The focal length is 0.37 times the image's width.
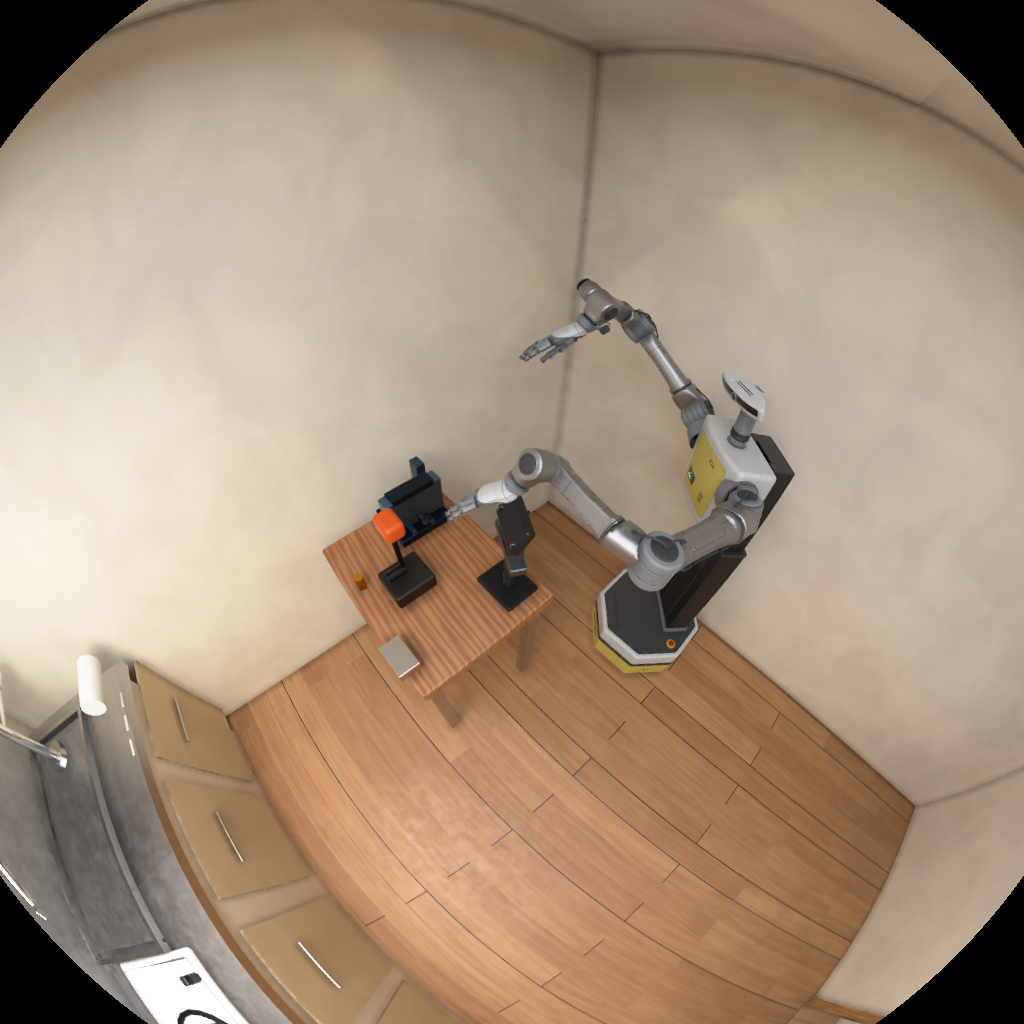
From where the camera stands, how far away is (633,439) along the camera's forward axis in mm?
1828

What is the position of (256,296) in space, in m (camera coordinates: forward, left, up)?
(0.743, 0.691, 0.583)

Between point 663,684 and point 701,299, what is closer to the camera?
point 701,299

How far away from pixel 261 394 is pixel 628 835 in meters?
2.298

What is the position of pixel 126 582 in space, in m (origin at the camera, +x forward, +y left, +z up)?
(0.806, 1.336, -0.244)

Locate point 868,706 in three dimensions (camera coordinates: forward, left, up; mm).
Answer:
(1210, -1953, -1066)

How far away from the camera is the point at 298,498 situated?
4.067ft

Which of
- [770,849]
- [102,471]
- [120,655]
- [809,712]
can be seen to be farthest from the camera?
[809,712]

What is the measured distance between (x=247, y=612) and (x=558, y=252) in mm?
2052

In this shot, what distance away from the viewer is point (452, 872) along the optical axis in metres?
1.132

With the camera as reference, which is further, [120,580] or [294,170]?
[120,580]

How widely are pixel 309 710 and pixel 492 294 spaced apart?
215.6 centimetres

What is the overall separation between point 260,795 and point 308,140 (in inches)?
100.37

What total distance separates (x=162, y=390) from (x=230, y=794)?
158.0 centimetres

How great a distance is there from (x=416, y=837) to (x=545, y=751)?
758 mm

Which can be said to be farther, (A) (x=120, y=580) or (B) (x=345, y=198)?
(A) (x=120, y=580)

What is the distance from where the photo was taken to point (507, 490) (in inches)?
35.44

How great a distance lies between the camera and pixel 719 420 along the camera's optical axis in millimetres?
1101

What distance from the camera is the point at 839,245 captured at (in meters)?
0.659

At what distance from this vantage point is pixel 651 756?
1.528m

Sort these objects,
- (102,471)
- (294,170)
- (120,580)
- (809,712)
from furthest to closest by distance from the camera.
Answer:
1. (809,712)
2. (120,580)
3. (102,471)
4. (294,170)

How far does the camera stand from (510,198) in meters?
1.050

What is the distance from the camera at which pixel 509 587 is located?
1.260 m
